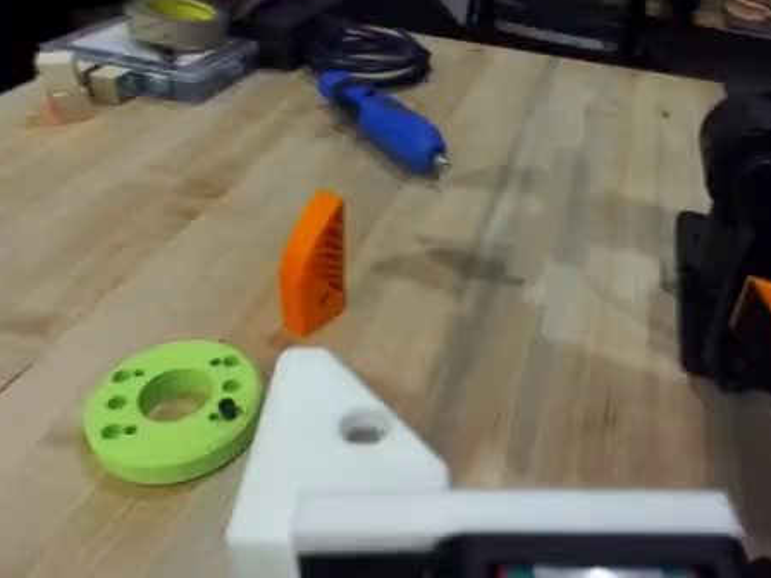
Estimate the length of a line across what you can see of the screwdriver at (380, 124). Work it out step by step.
Physical size: about 4.5 cm
Edges: (368, 139), (398, 104)
Apparent size = sqrt((398 - 368)^2 + (139 - 104)^2) = 46 px
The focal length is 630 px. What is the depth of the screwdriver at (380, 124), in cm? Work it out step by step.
Depth = focal length * physical size / apparent size = 630 * 4.5 / 46 = 61.6 cm
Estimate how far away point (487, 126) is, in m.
0.685
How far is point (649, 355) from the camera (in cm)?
41.9
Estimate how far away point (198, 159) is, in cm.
58.0
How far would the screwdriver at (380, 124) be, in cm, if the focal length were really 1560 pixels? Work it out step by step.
Depth = focal length * physical size / apparent size = 1560 * 4.5 / 46 = 152.6 cm
